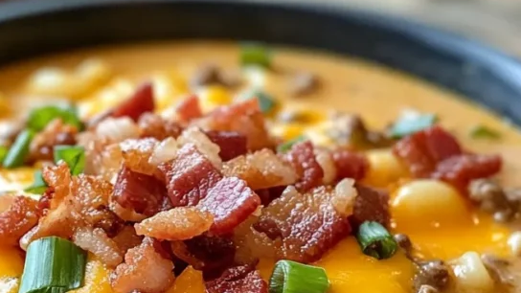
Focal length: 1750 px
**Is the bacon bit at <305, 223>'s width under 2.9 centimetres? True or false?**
true

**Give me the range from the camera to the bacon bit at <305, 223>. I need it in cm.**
approximately 31.1 centimetres

